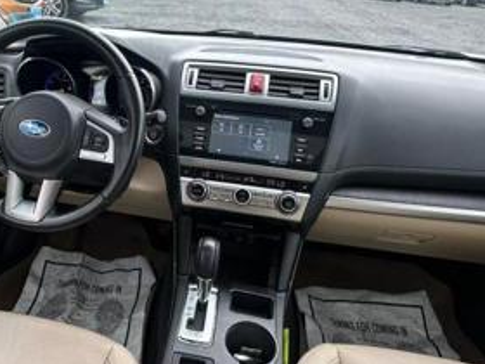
**Tell which is farther away: the steering wheel at (x=44, y=132) or the center console at (x=262, y=234).**
center console

